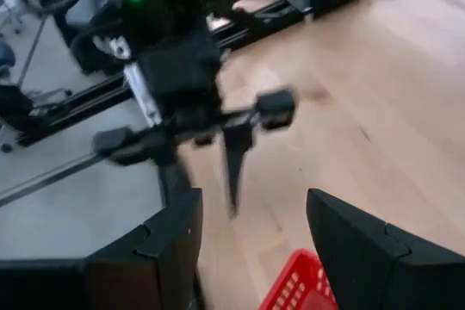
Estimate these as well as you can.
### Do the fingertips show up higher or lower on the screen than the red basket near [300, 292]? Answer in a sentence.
In the image, the fingertips appear higher than the red basket near [300, 292].

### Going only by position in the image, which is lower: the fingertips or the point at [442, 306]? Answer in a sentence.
The point at [442, 306] is lower in the image.

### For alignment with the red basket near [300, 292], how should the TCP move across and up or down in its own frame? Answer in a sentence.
The sideways and vertical offset from the gripper's axis to the red basket near [300, 292] is 47 millimetres to the right and 134 millimetres down.

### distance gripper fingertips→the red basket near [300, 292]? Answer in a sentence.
The distance separating the red basket near [300, 292] from the fingertips is 163 millimetres.

